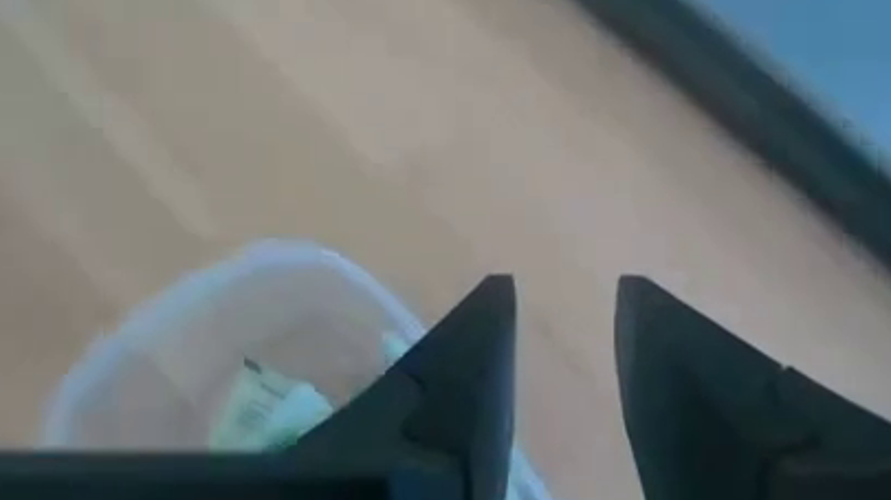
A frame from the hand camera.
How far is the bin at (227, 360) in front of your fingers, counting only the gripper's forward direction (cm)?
about 9.5 cm
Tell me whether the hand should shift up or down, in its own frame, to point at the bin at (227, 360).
down
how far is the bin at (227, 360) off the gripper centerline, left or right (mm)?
left: 92 mm
